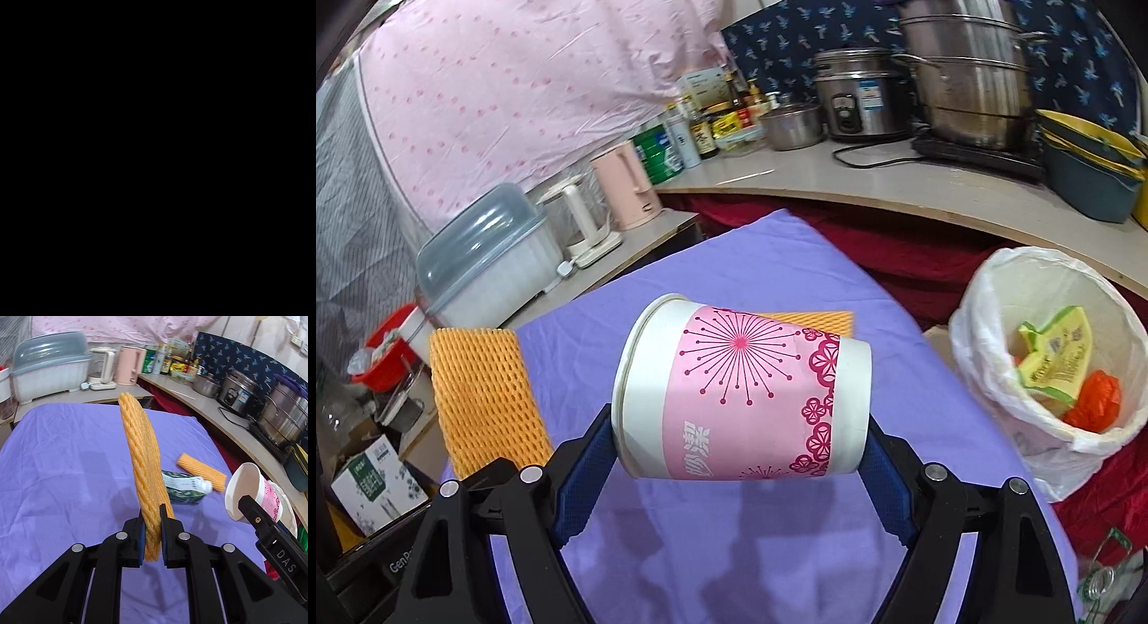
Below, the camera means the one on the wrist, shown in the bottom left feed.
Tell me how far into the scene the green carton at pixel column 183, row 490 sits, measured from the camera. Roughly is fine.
Looks like 27 cm.
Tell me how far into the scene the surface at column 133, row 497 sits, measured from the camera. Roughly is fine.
Looks like 27 cm.
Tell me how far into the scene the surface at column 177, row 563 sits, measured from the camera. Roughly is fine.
Looks like 6 cm.
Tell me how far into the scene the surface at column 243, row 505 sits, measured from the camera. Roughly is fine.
Looks like 13 cm.
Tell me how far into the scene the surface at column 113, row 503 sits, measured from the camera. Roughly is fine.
Looks like 25 cm.
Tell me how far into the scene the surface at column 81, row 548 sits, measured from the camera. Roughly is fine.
Looks like 6 cm.
